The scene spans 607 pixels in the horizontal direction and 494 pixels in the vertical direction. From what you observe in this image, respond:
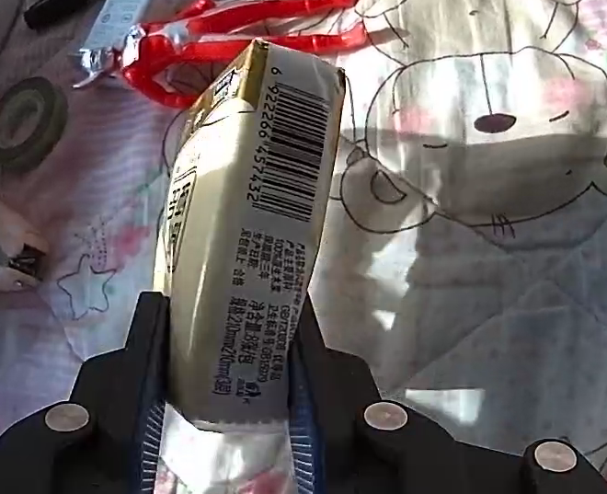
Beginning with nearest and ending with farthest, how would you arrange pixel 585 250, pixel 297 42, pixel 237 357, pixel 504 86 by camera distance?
pixel 237 357 < pixel 585 250 < pixel 504 86 < pixel 297 42

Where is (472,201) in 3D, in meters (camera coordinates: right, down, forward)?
(0.054, -0.013, 0.175)

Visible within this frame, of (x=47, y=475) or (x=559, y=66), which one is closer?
(x=47, y=475)

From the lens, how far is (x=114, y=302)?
0.204 meters

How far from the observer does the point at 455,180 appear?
17.9 cm

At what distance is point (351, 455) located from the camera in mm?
81

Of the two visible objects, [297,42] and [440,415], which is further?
[297,42]

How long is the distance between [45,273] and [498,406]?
17.9 cm

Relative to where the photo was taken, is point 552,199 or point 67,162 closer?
point 552,199

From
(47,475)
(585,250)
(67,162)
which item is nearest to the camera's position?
(47,475)

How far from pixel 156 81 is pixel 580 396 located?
18.8 centimetres

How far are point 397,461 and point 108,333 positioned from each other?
14.9 cm

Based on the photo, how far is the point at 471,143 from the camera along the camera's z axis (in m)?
0.181

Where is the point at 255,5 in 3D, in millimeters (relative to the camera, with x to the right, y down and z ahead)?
(-18, -95, 210)

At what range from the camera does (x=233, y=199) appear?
0.101m

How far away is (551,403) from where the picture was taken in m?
0.150

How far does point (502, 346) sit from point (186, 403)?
99 millimetres

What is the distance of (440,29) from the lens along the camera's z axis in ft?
0.643

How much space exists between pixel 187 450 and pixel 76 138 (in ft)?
0.477

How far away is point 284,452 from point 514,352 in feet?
0.245

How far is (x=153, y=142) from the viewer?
21.8 cm

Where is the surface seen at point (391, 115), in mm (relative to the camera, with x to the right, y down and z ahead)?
(31, -45, 192)

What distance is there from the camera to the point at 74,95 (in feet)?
0.810
